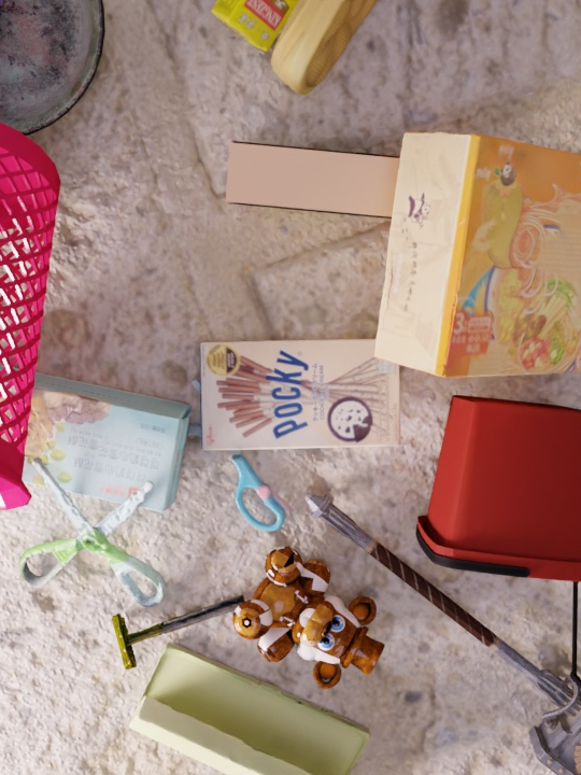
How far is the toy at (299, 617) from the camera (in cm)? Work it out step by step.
Edge pixels: (255, 587), (379, 659)
Actual span ≈ 11.1 cm
Apparent span = √((379 − 255)² + (659 − 587)²) = 143 px
Focal length ≈ 990 px
Depth = focal length × actual span / apparent span = 990 × 11.1 / 143 = 76.8 cm
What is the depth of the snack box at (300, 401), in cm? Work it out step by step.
Edge pixels: (201, 396), (400, 393)
Actual span ≈ 15.0 cm
Apparent span = √((400 − 201)² + (396 − 393)²) = 199 px
Depth = focal length × actual span / apparent span = 990 × 15.0 / 199 = 74.6 cm
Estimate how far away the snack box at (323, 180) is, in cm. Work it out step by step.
Edge pixels: (227, 171), (395, 188)
Actual span ≈ 11.7 cm
Apparent span = √((395 − 227)² + (188 − 171)²) = 169 px
Depth = focal length × actual span / apparent span = 990 × 11.7 / 169 = 68.5 cm
